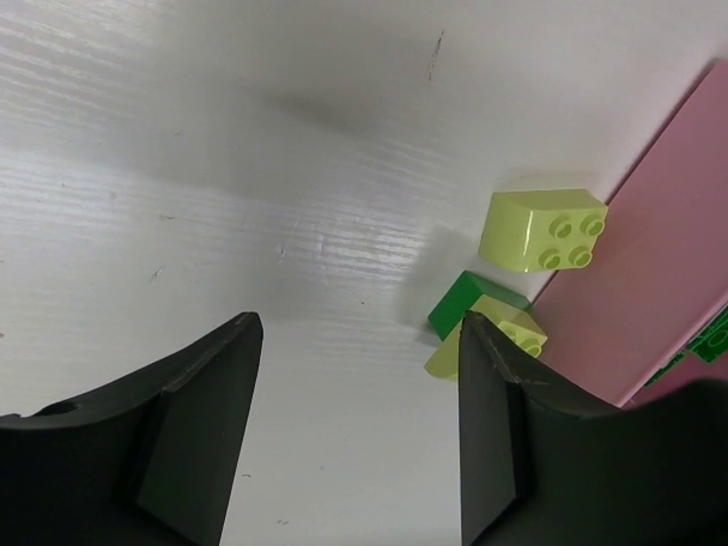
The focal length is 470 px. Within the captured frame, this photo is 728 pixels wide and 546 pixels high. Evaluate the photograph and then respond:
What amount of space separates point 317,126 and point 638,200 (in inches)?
5.79

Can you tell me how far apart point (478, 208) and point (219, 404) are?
14.2 centimetres

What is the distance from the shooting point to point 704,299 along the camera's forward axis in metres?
0.18

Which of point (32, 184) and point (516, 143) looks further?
point (516, 143)

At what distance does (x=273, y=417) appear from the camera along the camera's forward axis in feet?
0.82

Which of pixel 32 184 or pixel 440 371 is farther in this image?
pixel 440 371

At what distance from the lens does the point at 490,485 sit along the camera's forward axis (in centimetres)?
9.0

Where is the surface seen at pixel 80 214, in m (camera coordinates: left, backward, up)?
(0.099, -0.163, 0.020)

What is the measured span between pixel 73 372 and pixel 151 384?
14.1 centimetres

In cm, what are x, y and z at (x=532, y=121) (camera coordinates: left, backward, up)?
(-6.8, -19.0, 6.1)

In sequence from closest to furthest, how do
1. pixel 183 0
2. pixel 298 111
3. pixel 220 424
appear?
1. pixel 220 424
2. pixel 183 0
3. pixel 298 111

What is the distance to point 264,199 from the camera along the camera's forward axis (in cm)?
17.8

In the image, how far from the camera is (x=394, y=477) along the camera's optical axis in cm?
31.7

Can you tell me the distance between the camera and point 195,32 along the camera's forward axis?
142 mm

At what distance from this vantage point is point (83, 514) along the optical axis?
60mm

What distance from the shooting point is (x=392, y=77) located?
16.5 centimetres

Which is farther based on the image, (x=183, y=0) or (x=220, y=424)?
(x=183, y=0)

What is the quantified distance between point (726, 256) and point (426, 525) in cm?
29.8

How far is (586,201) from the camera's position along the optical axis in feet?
0.68

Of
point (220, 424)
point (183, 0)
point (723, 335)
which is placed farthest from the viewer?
point (723, 335)

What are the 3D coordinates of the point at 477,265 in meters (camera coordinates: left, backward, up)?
(-0.054, -0.227, 0.004)

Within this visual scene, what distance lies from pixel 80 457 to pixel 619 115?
222 millimetres

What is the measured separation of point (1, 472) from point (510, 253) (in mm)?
195
